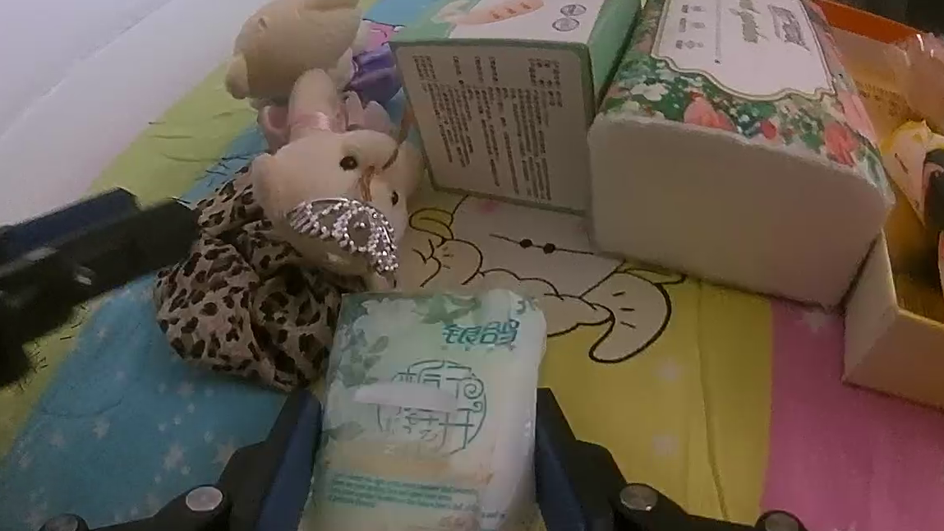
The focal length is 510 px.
Operator: If a lid made to fit the tiara were put over the tissue pack, would it be too small?
Robot: yes
Operator: If each half of the frame held a separate inventory, which half's inventory, left or right, would contain the bear?
Robot: left
Operator: Hooking the bear and towing it rightward across the picture would take it which way, toward the centre or away from the centre?
Robot: toward the centre
Operator: Would making a life-size cutout of the tissue pack as large as the tiara really is require scaling it up?
Robot: no
